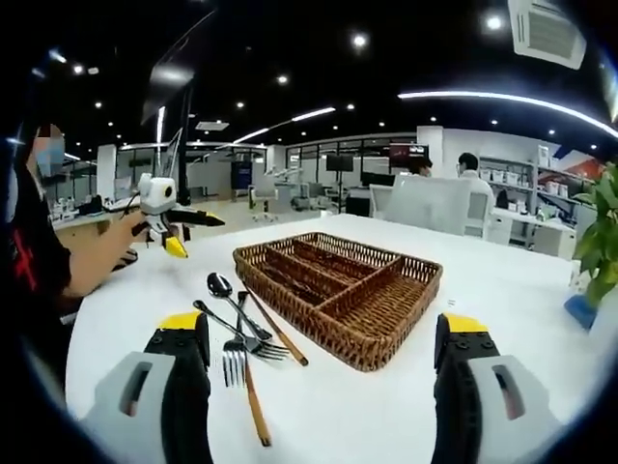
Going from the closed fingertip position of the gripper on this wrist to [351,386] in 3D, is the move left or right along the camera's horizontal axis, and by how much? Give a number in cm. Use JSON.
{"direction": "right", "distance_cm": 2.2}

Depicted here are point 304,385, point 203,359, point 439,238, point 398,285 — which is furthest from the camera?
point 439,238

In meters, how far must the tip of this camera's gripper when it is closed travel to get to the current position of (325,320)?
0.097

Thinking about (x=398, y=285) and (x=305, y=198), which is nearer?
(x=398, y=285)

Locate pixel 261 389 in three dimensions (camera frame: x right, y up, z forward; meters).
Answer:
(-0.061, -0.171, 0.154)

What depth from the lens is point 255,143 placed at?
5.536 metres

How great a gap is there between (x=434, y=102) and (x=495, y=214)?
2971mm

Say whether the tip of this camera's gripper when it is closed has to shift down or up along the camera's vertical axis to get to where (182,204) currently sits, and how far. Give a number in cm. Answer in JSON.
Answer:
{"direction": "up", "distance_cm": 14.2}

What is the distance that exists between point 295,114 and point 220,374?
550.2 centimetres

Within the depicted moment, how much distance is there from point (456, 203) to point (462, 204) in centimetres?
3.1

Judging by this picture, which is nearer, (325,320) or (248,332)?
(325,320)

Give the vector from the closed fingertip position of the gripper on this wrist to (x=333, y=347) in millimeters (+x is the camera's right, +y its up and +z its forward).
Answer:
(5, -88, 79)

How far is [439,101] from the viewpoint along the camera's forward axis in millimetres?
3119

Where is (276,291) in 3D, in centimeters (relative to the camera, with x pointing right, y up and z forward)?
(-6.2, -9.7, 27.9)

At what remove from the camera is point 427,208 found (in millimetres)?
936

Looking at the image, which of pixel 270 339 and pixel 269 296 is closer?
pixel 270 339

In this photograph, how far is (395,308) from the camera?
0.948 ft

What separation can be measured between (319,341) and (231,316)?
5.63 inches

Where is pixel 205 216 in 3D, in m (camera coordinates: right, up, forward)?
(-0.252, 0.019, 0.398)

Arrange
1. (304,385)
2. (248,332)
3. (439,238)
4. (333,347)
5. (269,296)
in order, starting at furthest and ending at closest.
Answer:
1. (439,238)
2. (269,296)
3. (248,332)
4. (333,347)
5. (304,385)

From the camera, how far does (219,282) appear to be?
32.7 centimetres

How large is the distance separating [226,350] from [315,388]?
0.110 metres

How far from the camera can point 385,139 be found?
5.173m

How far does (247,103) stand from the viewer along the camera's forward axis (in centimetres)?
396.8

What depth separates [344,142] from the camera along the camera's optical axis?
5608 millimetres

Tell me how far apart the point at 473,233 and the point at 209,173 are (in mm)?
6101

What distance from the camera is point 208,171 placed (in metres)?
5.106
